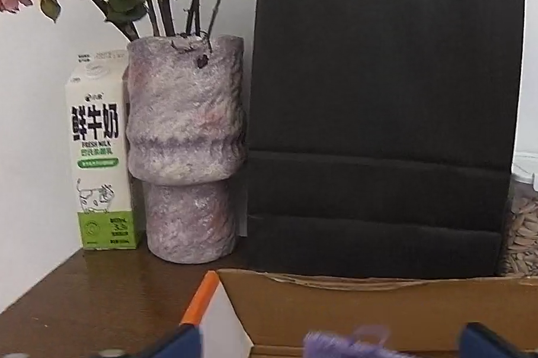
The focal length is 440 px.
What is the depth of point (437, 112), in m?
0.396
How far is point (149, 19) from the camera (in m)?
0.408
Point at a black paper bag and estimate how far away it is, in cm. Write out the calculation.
Pixel: (386, 83)
Endpoints: (250, 107), (515, 124)
Size in the image = √((515 − 250)² + (124 − 107)²) = 266 px
Physical size ≈ 25.1 cm
Depth = focal length × physical size / size in the image = 440 × 25.1 / 266 = 41.5 cm
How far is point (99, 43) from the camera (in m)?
0.500
